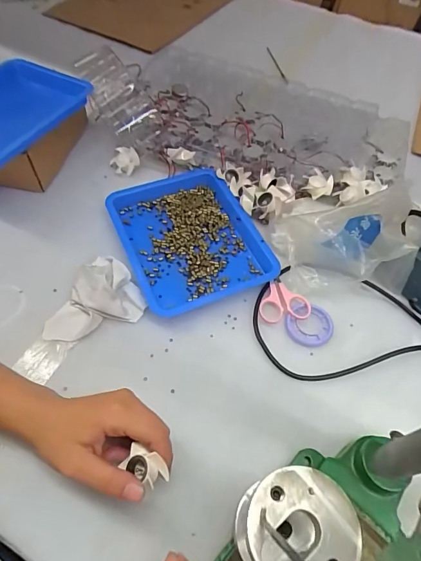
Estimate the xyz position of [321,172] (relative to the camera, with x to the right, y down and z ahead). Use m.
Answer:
(0.168, -0.164, 0.568)

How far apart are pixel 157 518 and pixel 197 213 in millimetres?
378

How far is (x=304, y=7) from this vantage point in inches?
39.31

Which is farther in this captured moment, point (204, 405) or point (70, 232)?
point (70, 232)

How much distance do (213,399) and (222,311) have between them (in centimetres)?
10.8

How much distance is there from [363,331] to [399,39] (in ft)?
2.96

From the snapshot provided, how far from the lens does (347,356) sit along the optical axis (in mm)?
435

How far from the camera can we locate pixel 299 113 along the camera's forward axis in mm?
745

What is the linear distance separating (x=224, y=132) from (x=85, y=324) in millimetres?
382

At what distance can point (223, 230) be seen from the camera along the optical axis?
53.2 centimetres

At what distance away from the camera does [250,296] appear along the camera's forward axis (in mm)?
474

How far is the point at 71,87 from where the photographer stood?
0.57 metres

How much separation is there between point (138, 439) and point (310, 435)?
0.18 metres

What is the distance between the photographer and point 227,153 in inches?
23.21

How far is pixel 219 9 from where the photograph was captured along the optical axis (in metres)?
0.97

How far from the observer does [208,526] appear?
342mm

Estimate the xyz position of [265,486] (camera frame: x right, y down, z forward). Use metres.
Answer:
(0.039, 0.146, 0.267)

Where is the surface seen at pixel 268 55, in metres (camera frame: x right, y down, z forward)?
(0.134, -0.526, 0.876)

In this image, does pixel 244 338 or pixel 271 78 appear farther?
pixel 271 78

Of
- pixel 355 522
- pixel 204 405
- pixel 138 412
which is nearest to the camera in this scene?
pixel 355 522

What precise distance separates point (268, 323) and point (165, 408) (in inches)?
6.10

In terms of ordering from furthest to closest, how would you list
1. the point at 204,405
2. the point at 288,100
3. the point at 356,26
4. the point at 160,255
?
the point at 356,26, the point at 288,100, the point at 160,255, the point at 204,405

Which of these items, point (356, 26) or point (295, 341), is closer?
point (295, 341)
